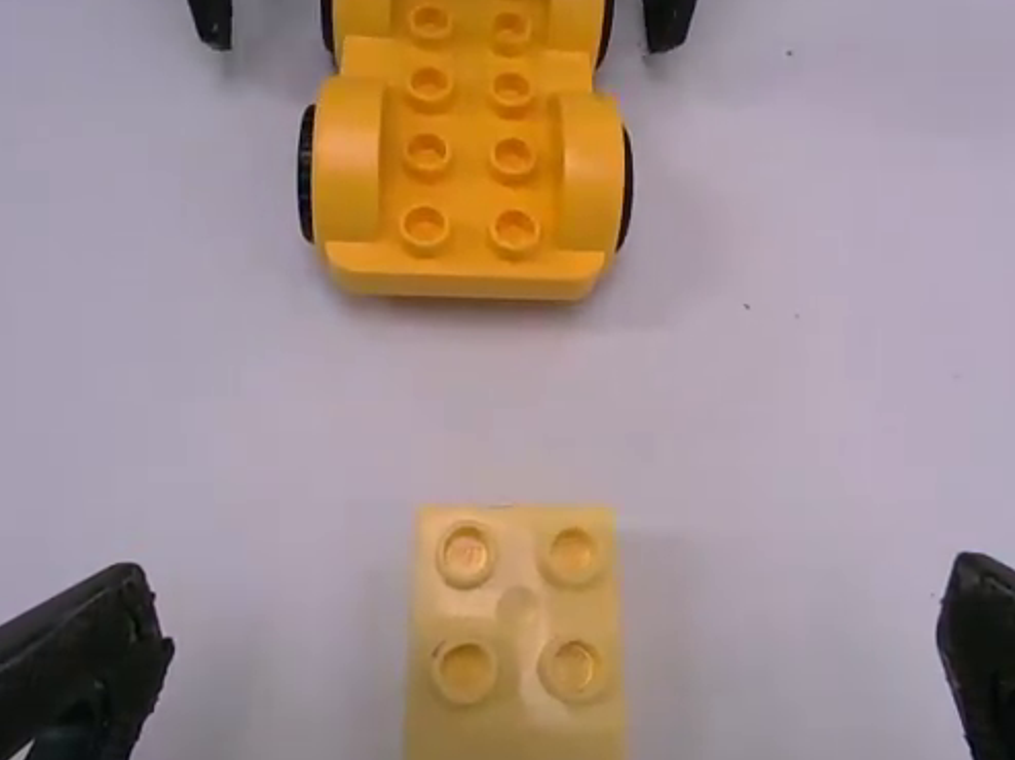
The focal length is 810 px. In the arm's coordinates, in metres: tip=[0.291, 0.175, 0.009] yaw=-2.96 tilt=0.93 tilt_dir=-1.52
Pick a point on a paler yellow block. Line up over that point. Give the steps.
Paler yellow block: pixel (512, 672)
Where the gripper would land: (522, 628)
Error right in the picture: about -0.001 m
Error up in the picture: about -0.006 m
Picture right, in the arm's axes = (cos(yaw), sin(yaw)) = (cos(-2.96), sin(-2.96)) = (-0.984, -0.181)
Picture up, in the arm's axes = (-sin(yaw), cos(yaw)) = (0.181, -0.984)
Move = error right * picture right + error up * picture up = -0.001 * (-0.984, -0.181) + (-0.006) * (0.181, -0.984) = (0.000, 0.006) m
Goal = tip + move = (0.291, 0.175) + (0.000, 0.006) = (0.291, 0.181) m
Length of the move = sqrt(0.000^2 + 0.006^2) = 0.006 m
Lined up before the move (within 0.02 m)? 0.006 < 0.02, so yes
